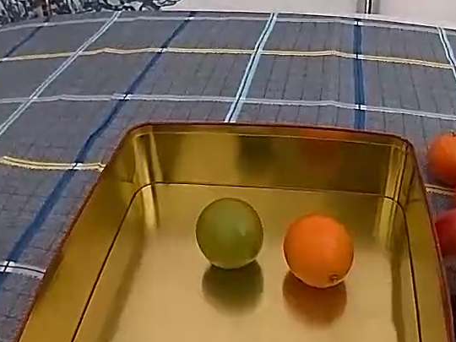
1. An arm moving in from the image's left side grabs the first object it reaches horizontally. Which is it, the orange at pixel (317, 251) or the green citrus?
(A) the orange
(B) the green citrus
(B)
2. In the camera's view, which way would the orange at pixel (317, 251) need to slide to line up with the green citrus: left or right?
(A) right
(B) left
(B)
